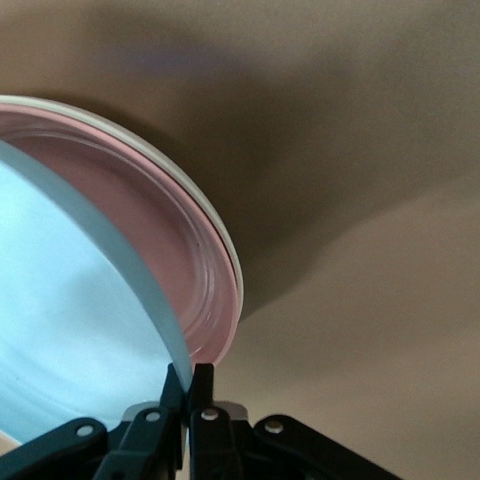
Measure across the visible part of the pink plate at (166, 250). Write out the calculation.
True size ≈ 14.2 cm
Edges: (7, 96), (239, 315)
Size in pixels = √((239 − 7)² + (315 − 96)²) = 319 px
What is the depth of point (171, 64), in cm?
16.4
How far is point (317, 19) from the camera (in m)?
0.142
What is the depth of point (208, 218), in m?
0.170
